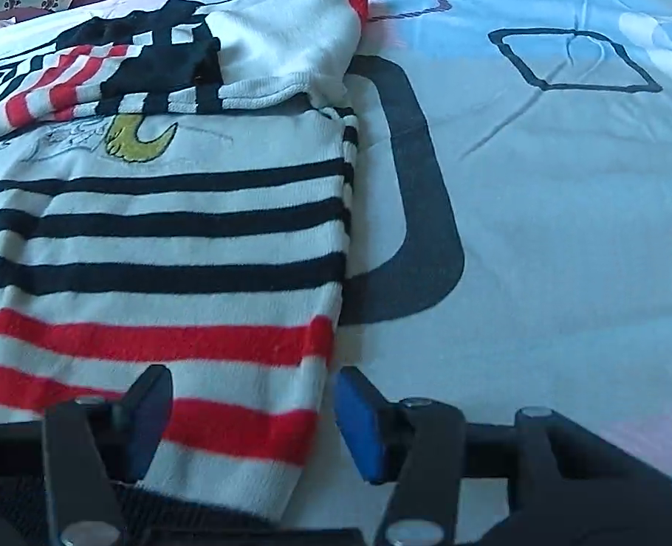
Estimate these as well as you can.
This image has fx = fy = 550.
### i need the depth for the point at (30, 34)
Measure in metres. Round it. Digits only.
0.56

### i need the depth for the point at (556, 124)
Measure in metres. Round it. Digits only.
0.30

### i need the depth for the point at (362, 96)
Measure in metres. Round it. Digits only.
0.35

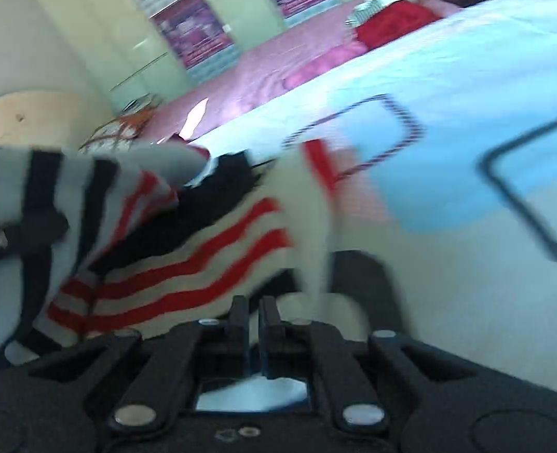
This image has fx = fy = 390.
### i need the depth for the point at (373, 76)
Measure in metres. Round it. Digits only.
0.38

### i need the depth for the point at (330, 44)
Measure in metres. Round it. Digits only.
1.30

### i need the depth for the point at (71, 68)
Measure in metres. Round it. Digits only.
2.24

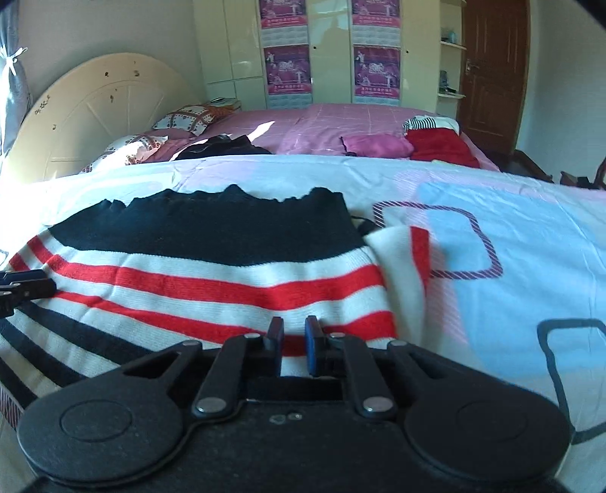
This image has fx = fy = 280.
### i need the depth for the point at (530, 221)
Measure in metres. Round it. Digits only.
0.24

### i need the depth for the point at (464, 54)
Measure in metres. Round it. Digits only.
1.86

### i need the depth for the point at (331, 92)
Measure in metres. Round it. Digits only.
2.12

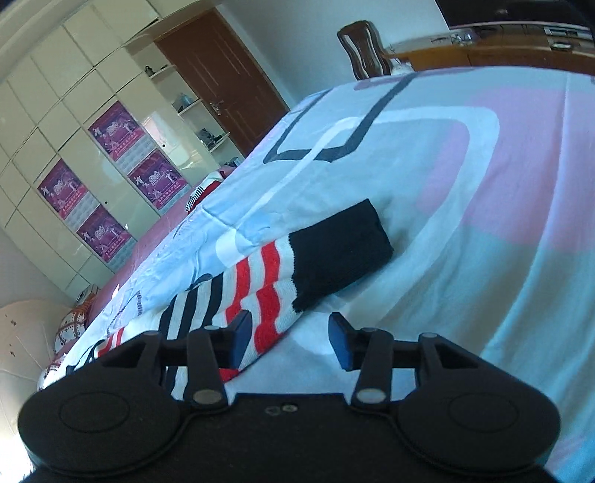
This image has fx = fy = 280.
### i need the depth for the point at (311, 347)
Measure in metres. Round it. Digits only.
0.14

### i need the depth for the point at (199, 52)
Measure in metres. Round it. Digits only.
2.39

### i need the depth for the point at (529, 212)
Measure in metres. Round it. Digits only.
0.10

